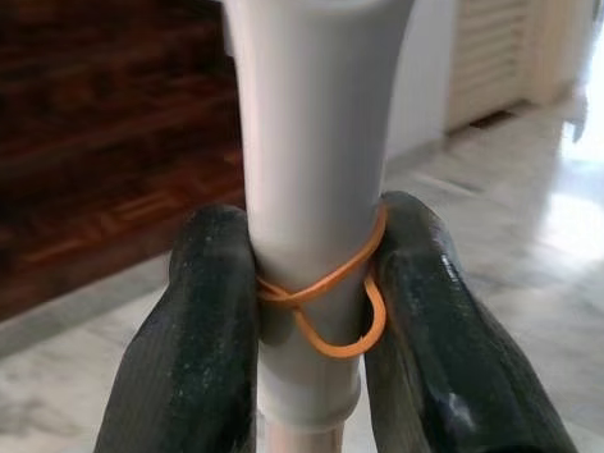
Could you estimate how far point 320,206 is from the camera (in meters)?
0.07

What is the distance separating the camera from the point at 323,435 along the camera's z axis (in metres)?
0.11

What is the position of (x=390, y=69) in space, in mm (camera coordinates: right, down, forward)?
(11, -20, 65)

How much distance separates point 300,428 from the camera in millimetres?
104

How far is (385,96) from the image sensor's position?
0.219ft

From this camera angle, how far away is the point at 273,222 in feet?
0.24

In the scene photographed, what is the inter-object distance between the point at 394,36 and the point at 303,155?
0.02 m

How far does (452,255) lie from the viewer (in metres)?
0.08

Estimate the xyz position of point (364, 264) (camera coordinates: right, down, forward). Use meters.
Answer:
(0.009, 0.005, 0.078)

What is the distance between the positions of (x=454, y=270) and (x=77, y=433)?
100.8 cm

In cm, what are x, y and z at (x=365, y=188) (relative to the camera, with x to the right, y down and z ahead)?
(0.9, -0.5, 7.2)

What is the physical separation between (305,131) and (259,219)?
1.7 cm

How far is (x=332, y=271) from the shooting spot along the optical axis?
3.04 inches

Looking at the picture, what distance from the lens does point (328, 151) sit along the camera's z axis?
0.07 meters

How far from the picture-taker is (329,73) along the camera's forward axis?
6.1 cm
